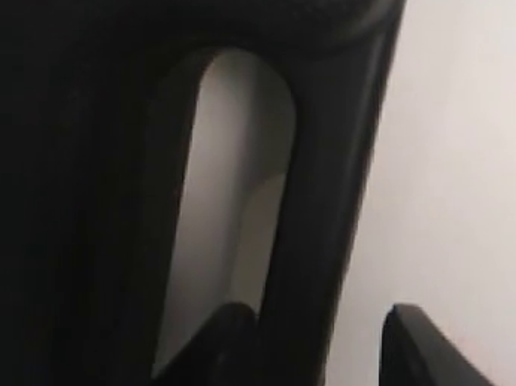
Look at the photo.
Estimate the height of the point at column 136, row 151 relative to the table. 4.1 cm.
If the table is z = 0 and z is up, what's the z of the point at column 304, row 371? 3.9 cm.
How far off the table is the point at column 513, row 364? 0.0 cm.
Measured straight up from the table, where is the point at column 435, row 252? 0.0 cm.
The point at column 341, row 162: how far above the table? 3.7 cm.
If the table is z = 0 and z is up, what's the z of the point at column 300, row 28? 5.0 cm.
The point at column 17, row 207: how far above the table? 5.6 cm.
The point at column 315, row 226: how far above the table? 3.7 cm.
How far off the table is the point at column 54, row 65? 5.5 cm.
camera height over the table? 16.1 cm.
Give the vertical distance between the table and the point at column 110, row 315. 4.3 cm.
